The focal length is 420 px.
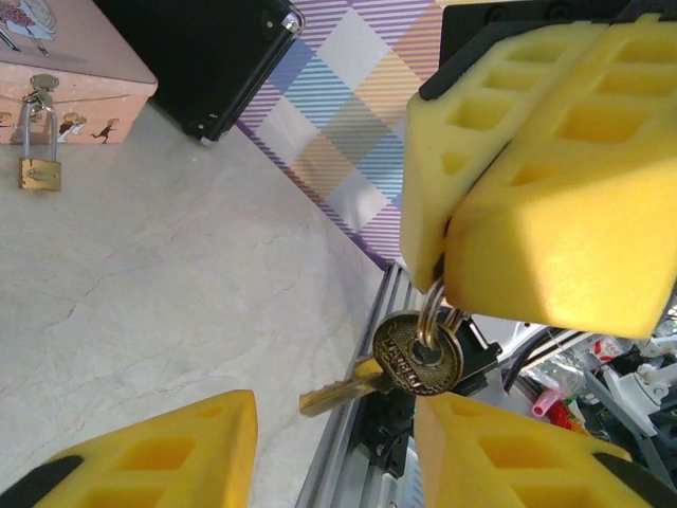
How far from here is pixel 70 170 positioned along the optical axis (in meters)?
0.40

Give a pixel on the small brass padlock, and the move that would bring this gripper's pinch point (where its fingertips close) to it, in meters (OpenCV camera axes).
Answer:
(39, 169), offset (-0.249, -0.108, 0.256)

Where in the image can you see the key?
(415, 359)

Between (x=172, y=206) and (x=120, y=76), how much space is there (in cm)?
13.9

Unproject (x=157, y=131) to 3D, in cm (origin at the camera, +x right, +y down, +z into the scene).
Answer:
(-22.6, -15.9, 53.1)

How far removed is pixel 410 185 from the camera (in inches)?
2.84

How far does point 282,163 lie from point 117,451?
2.399ft

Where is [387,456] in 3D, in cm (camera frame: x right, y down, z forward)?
(5.8, 21.0, 43.2)

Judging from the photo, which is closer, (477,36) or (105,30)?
(477,36)

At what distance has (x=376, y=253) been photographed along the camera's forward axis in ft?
2.60

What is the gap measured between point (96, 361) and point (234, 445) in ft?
0.92

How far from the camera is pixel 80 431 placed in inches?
10.58

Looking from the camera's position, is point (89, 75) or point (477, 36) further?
point (89, 75)

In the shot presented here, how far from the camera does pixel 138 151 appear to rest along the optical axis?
0.48m

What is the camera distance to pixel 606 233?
5.5cm

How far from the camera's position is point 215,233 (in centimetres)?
48.5

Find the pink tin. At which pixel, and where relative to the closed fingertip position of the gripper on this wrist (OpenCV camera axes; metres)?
(74, 85), offset (-0.228, -0.185, 0.268)

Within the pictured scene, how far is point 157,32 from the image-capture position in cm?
49.8

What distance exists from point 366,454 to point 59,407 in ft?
0.94

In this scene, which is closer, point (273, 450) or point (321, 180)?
point (273, 450)
